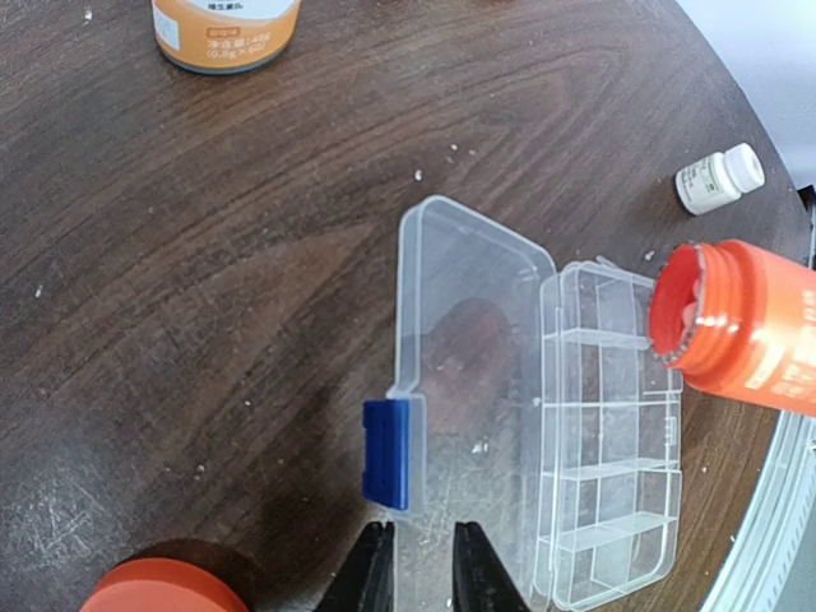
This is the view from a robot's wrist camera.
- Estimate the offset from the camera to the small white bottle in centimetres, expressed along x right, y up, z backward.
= 16.3, 7.6, -19.0
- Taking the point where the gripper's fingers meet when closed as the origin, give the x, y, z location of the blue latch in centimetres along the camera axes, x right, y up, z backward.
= -0.8, 3.1, 0.1
